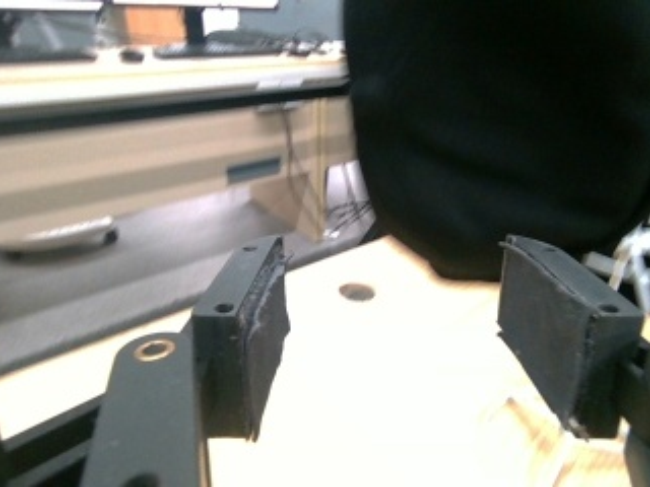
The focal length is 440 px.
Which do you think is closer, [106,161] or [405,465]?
[405,465]

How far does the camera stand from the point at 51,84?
43.00 inches

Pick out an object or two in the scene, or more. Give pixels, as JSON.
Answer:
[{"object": "cap", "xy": [525, 130]}]

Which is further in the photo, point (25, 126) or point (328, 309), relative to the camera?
point (25, 126)

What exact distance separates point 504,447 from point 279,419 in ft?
0.63

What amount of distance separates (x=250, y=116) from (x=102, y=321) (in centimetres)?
80.9

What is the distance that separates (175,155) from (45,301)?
0.65 meters

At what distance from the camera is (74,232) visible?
1.70 m

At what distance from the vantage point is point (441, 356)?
452 mm

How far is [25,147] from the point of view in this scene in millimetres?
1155

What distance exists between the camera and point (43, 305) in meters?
1.47

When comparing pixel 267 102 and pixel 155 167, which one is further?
pixel 155 167

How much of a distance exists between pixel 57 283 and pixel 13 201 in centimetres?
48.4

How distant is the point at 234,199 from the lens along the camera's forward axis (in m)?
2.26

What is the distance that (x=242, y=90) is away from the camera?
117.0 centimetres

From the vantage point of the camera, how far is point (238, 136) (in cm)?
150.2

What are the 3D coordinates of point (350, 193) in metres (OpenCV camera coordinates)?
(0.117, -0.221, 1.962)

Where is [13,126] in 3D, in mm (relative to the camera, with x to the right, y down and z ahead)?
(-601, -226, 880)
